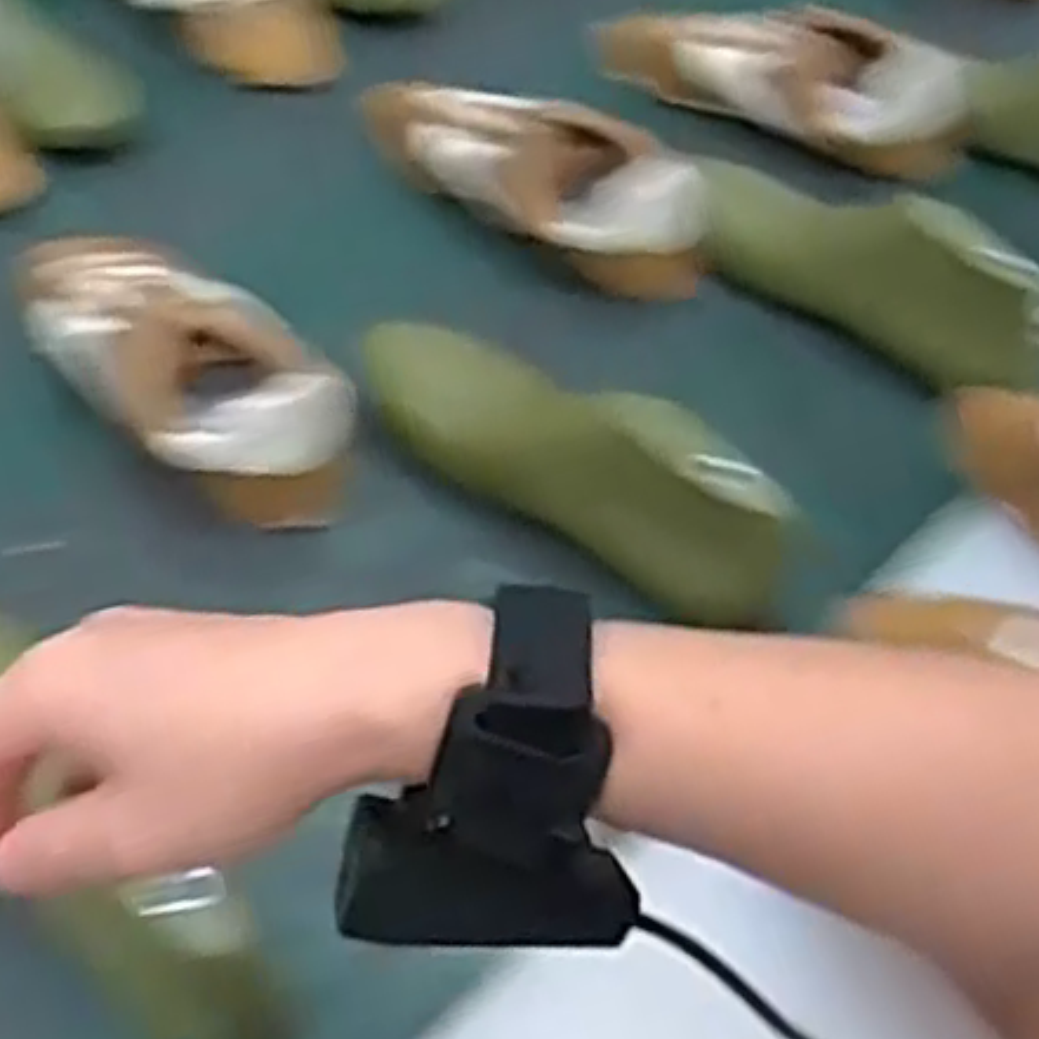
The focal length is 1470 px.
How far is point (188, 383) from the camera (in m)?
0.72
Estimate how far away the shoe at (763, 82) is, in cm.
98.0
